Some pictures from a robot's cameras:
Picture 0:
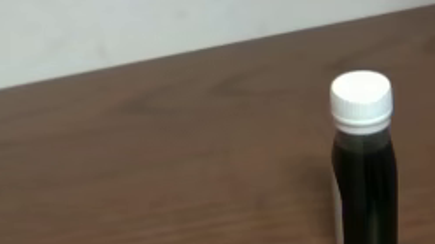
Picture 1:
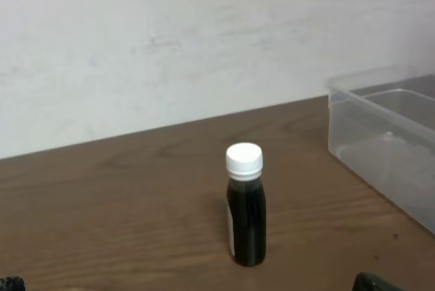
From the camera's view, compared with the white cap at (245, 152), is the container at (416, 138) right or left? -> right
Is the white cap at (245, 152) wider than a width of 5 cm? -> nope
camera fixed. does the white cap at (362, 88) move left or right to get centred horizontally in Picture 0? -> left
